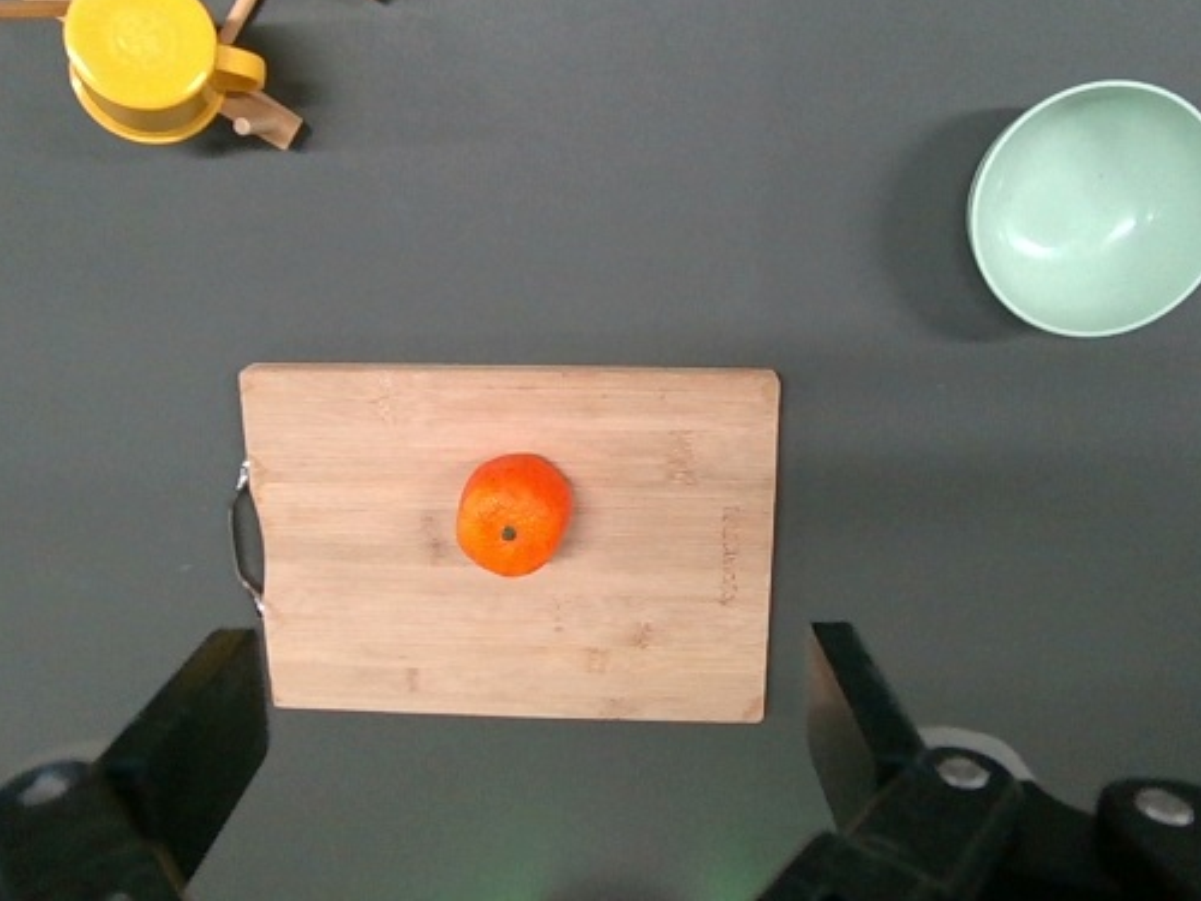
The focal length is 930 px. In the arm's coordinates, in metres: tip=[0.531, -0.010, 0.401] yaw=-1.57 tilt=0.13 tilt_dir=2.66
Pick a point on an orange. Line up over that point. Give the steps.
Orange: at (520, 503)
Going straight down, the gripper lands at: (623, 298)
Gap right in the image ≈ -0.057 m
Gap up in the image ≈ -0.106 m
Image right, in the arm's axes = (cos(yaw), sin(yaw)) = (cos(-1.57), sin(-1.57)) = (0.001, -1.000)
Image up, in the arm's axes = (-sin(yaw), cos(yaw)) = (1.000, 0.001)
Move = gap right · image right + gap up · image up = -0.057 · (0.001, -1.000) + (-0.106) · (1.000, 0.001) = (-0.106, 0.057) m
Goal = tip + move = (0.531, -0.010) + (-0.106, 0.057) = (0.425, 0.047) m
Length of the move = √((-0.106)² + 0.057²) = 0.120 m
Lined up to begin with (within 0.02 m)? 0.120 ≥ 0.02, so no
